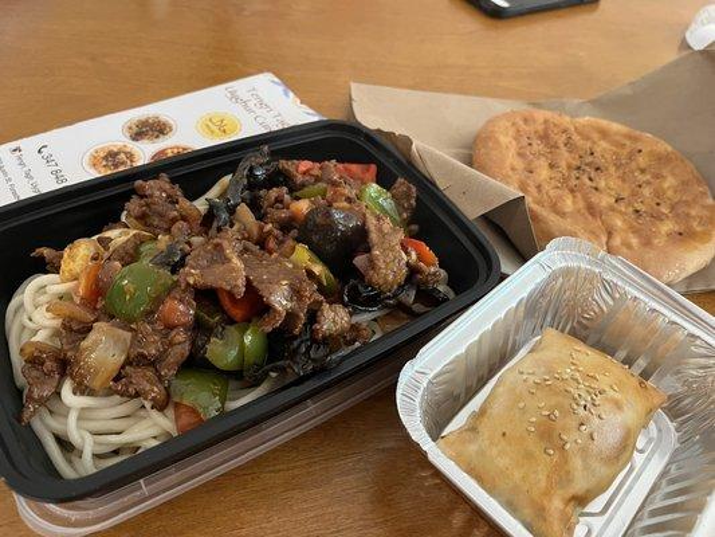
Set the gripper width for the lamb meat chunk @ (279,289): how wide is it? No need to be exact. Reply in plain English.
The width of the lamb meat chunk @ (279,289) is 30 mm.
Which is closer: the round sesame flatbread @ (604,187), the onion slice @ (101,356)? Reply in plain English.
Of the round sesame flatbread @ (604,187) and the onion slice @ (101,356), the camera is closer to the onion slice.
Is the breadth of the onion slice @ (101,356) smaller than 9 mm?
no
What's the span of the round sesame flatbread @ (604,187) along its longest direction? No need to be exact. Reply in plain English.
The longest measurement of the round sesame flatbread @ (604,187) is around 157 mm.
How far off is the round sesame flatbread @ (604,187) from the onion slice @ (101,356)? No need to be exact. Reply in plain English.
From the onion slice @ (101,356) to the round sesame flatbread @ (604,187) it is 328 mm.
